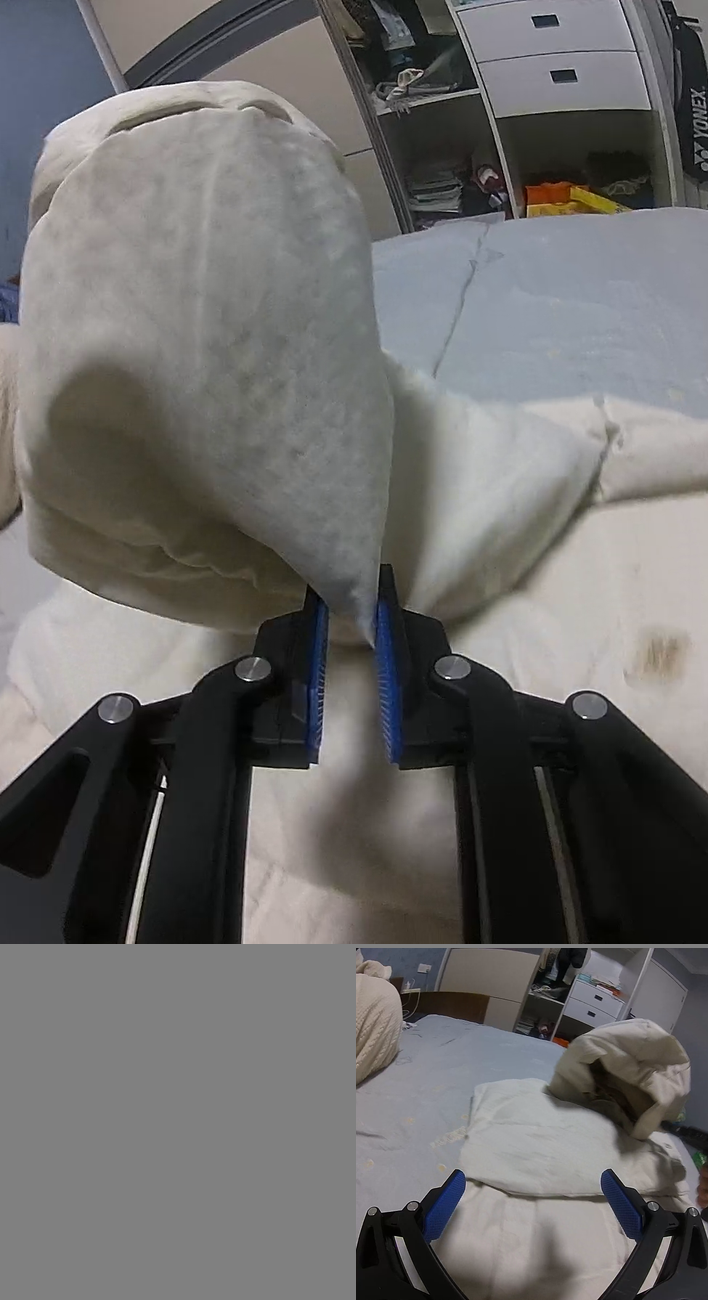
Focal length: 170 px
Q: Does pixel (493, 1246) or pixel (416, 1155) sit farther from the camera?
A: pixel (416, 1155)
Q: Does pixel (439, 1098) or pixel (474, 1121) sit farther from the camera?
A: pixel (439, 1098)
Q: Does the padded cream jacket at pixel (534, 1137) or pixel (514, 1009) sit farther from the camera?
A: pixel (514, 1009)
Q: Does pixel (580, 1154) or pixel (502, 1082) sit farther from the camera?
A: pixel (502, 1082)
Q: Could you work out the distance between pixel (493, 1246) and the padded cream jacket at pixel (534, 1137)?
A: about 15.7 centimeters
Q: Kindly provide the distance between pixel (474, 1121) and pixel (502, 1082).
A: about 14.5 centimeters
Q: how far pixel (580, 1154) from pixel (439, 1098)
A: about 30.6 centimeters
